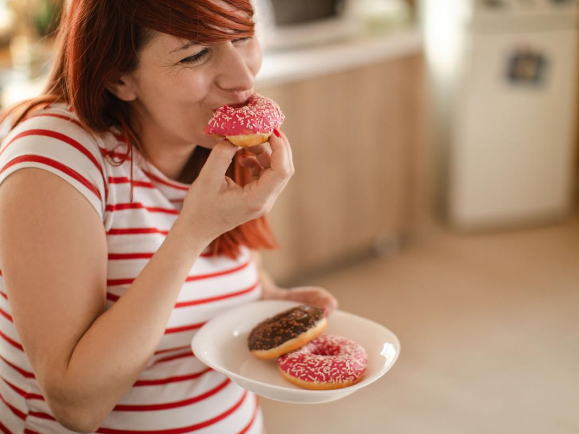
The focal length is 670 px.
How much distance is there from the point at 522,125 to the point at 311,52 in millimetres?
1204

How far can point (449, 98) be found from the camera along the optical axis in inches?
133

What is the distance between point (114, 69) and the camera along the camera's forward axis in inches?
37.2

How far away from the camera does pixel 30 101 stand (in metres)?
1.06

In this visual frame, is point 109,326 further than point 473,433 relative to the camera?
No

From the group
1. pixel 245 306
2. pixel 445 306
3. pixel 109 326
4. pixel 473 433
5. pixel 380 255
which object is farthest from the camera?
pixel 380 255

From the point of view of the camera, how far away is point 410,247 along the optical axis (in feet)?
10.9

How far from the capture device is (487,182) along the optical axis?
3.40 meters

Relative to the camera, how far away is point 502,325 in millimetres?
2622

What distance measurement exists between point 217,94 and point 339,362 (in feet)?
1.45

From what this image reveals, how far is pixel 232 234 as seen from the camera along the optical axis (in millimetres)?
1151

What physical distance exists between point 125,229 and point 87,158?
0.40 ft

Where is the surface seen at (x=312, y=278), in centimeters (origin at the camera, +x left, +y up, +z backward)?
(-11, -28, -304)

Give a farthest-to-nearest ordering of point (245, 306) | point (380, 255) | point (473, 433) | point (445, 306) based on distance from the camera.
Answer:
point (380, 255) > point (445, 306) > point (473, 433) > point (245, 306)

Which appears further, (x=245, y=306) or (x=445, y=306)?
(x=445, y=306)

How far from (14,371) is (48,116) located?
392mm

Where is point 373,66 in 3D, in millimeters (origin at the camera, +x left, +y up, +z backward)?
(-368, 657, -2931)

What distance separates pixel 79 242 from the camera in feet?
2.93

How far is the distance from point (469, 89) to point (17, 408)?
8.94 feet

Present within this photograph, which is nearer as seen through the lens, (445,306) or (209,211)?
(209,211)

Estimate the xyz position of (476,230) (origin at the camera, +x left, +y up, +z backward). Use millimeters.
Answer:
(-965, -71, -3464)

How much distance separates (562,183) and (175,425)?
9.75 ft

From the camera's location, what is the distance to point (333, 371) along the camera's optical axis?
3.29 feet
